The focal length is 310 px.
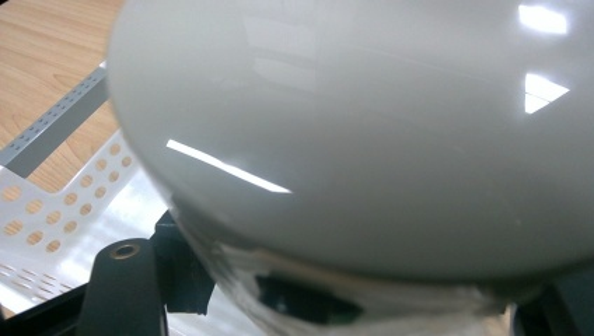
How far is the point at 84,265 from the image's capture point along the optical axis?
19.8 cm

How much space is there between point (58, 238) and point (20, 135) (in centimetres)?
6.9

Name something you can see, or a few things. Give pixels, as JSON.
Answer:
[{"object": "shiny white bowl", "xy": [363, 126]}]

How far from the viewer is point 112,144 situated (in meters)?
0.209

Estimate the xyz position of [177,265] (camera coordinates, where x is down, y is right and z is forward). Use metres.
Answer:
(0.024, -0.029, 0.074)

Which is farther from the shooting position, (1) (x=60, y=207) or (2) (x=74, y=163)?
(2) (x=74, y=163)

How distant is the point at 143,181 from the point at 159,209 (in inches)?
1.14

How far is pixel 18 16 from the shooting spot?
355 millimetres

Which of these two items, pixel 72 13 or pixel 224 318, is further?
pixel 72 13

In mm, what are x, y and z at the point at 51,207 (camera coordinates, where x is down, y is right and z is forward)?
(24, -148, 182)

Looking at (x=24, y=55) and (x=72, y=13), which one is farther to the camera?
(x=72, y=13)

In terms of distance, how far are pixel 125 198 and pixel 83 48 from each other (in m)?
0.206

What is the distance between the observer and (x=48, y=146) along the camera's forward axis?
0.562ft

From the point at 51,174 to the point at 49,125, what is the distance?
0.309 feet

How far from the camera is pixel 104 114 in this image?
0.892 ft

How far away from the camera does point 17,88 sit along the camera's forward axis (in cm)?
29.2

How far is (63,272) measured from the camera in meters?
0.195

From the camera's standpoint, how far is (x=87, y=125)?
0.266 m
